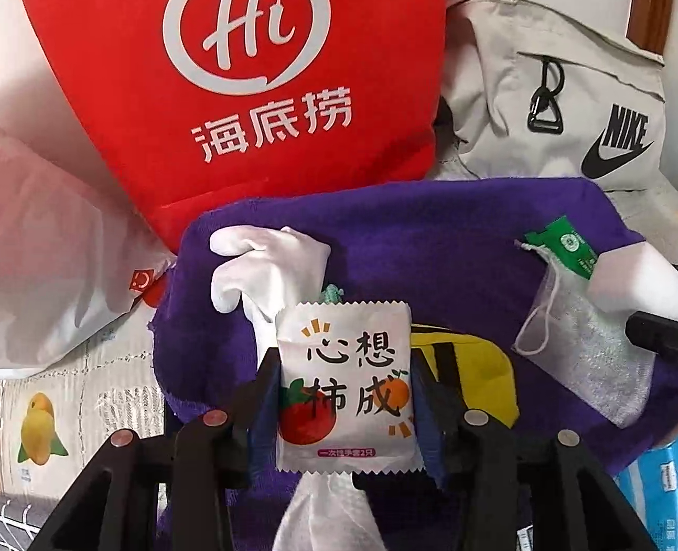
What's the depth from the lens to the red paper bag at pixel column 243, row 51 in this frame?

5.1 inches

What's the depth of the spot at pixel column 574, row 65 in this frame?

6.4 inches

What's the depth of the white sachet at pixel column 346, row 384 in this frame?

4.1 inches

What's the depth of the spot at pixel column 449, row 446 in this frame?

2.7 inches

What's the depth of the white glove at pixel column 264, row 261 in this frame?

6.2 inches

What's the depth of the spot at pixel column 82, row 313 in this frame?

6.8 inches

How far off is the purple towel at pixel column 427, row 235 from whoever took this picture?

8.7 inches

